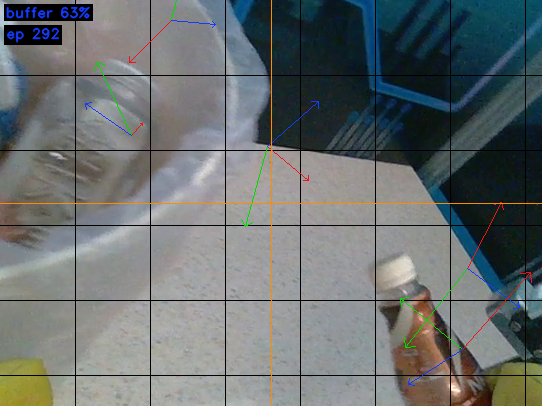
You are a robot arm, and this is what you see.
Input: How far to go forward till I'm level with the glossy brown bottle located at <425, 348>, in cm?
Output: 16.8
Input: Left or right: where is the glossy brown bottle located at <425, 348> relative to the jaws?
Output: right
